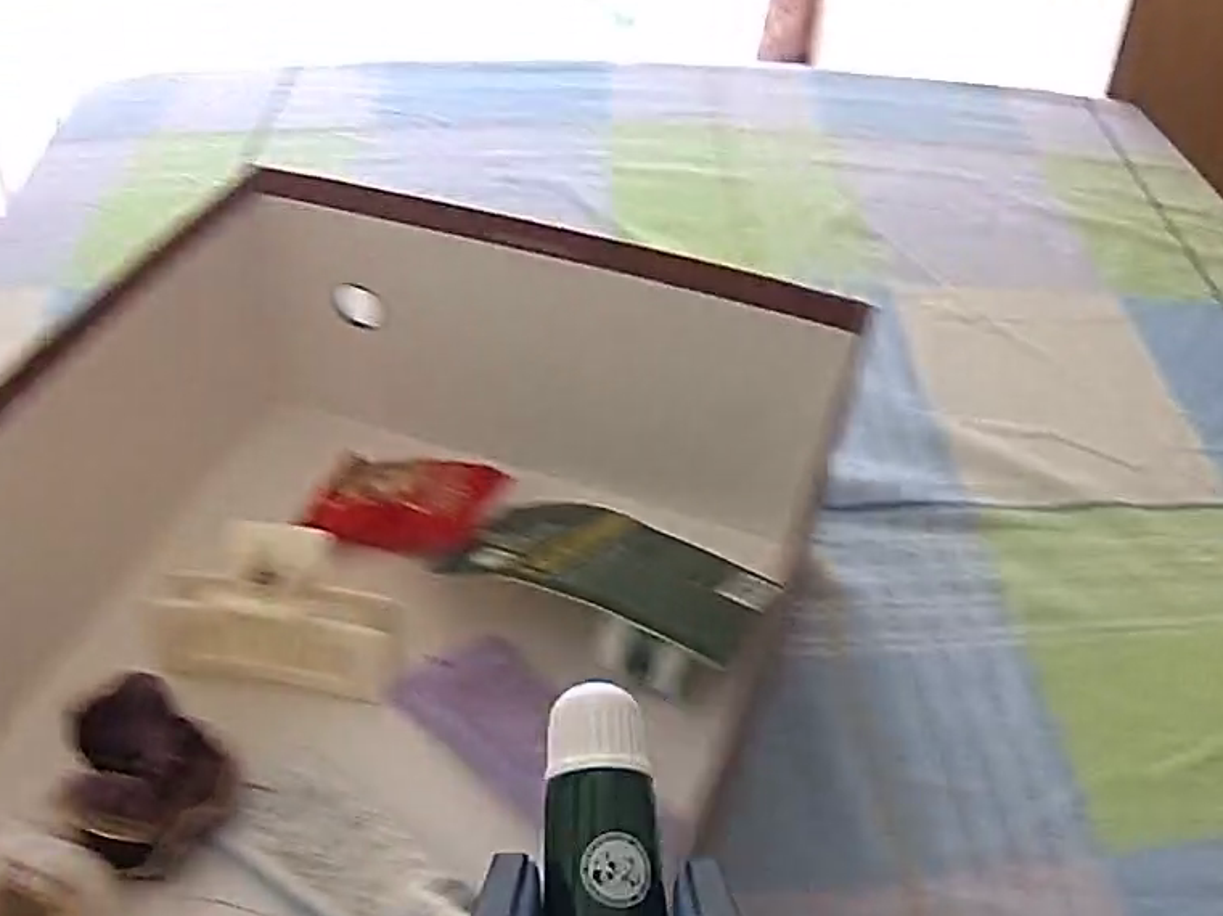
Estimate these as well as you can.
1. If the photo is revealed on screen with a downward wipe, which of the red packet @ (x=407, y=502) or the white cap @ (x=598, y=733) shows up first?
The red packet
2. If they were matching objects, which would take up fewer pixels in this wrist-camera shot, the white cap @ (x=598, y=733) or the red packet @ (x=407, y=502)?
The red packet
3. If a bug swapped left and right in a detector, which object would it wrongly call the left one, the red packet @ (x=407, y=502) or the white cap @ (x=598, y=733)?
The white cap
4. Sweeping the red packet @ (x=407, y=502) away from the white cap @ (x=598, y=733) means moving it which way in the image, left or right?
Left
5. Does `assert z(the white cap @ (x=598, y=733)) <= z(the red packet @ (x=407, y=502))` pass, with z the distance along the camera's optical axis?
Yes
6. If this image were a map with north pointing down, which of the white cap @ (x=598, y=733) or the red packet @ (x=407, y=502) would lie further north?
The white cap
